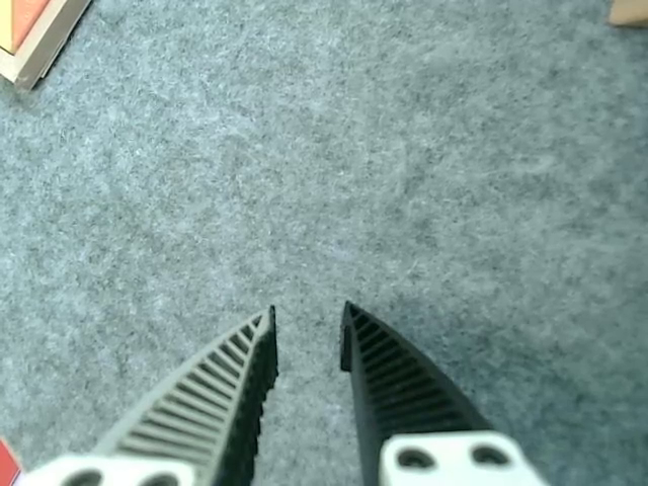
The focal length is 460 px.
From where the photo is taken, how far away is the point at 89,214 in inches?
7.46

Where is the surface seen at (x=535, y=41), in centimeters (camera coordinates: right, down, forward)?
(6.9, -6.7, 15.1)

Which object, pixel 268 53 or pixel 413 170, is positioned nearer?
pixel 413 170

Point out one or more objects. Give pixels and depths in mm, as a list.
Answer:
- grey carpet [406, 153]: 156 mm

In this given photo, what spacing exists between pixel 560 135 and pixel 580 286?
0.047 meters

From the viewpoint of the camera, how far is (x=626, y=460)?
12.3cm

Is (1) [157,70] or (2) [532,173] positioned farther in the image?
(1) [157,70]

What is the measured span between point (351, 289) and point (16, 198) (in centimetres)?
15.7

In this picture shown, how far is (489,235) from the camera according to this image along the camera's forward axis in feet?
0.470

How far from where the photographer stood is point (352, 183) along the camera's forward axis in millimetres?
160

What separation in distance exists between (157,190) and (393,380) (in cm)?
12.8

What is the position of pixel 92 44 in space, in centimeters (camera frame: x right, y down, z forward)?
(-10.3, -9.0, 20.5)

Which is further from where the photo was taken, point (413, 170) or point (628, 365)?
point (413, 170)

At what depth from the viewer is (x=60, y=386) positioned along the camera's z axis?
0.180 meters

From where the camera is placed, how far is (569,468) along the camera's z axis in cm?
12.7

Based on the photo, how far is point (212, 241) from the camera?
17.2 cm

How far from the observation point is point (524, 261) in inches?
5.47

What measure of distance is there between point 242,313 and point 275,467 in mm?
52
